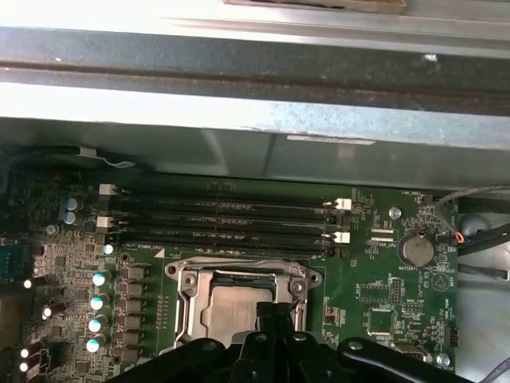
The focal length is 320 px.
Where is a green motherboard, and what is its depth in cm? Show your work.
Pixel: (369, 255)
Endpoints: (44, 277), (455, 265)
Size in pixels = sqrt((455 - 44)**2 + (277 - 265)**2) = 411 px
Physical size ~ 27.4 cm
Distance from the camera = focal length * physical size / size in pixels = 320 * 27.4 / 411 = 21.3 cm
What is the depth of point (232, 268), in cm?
20.6
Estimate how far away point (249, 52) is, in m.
0.063
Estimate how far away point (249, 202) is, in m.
0.210
